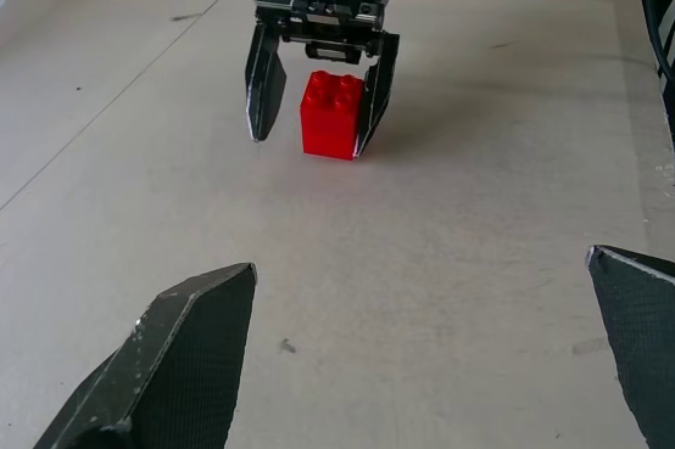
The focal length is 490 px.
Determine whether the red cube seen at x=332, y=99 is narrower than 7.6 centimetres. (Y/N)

Y

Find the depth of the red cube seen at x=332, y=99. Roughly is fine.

27 centimetres

